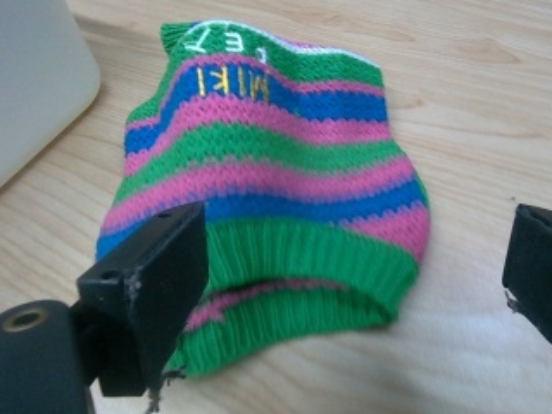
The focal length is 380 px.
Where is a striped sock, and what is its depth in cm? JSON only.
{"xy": [273, 185], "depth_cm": 14.8}
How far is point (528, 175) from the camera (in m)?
0.187
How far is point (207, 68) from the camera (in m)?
0.151
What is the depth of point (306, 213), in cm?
15.4
